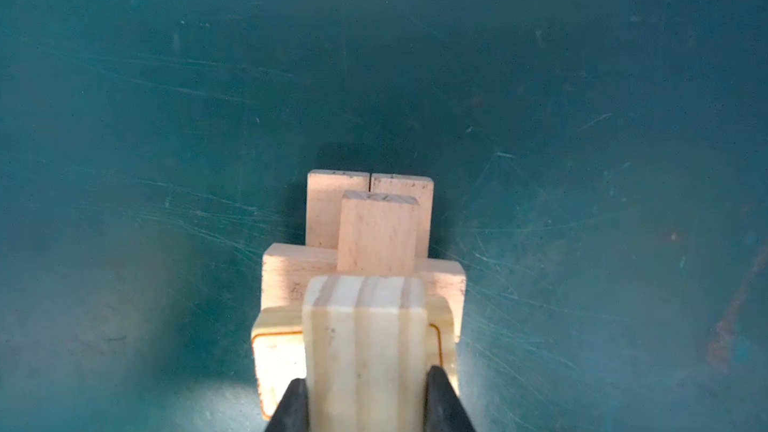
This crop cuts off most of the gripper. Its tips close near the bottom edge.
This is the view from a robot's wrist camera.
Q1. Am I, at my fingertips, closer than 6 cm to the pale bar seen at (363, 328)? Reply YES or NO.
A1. YES

